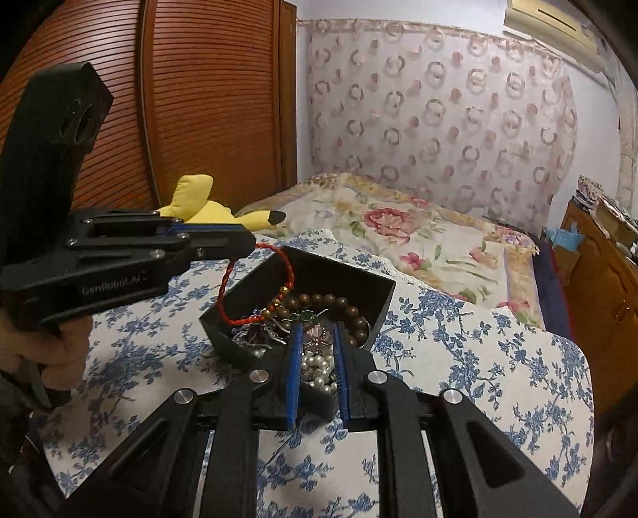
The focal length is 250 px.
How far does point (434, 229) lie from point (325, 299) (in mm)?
936

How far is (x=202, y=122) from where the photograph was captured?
75.6 centimetres

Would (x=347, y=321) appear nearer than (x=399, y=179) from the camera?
Yes

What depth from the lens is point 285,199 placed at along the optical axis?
1118 mm

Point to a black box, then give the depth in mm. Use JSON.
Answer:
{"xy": [359, 279], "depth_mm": 236}

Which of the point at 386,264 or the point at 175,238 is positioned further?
the point at 386,264

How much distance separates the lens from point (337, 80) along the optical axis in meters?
1.61

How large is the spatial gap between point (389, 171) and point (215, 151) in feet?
4.83

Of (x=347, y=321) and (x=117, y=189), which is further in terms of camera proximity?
(x=117, y=189)

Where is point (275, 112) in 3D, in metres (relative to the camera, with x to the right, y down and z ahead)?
(-0.219, -0.809, 1.071)

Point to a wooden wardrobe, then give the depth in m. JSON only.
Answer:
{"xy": [199, 100], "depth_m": 0.694}

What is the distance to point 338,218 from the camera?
3.428 ft

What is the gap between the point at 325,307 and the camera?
0.25 meters

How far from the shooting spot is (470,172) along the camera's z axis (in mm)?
1529

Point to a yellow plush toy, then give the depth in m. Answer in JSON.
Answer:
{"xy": [199, 203], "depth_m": 0.619}

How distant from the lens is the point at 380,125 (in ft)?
5.55

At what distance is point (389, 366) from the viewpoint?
8.30 inches

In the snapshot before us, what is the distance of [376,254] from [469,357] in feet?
2.11

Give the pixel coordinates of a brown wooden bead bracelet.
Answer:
[343,303]

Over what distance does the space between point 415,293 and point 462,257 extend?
713mm

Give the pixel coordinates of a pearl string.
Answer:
[317,367]

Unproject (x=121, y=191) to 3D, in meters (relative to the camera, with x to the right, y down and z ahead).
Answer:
(-0.668, -0.266, 0.608)
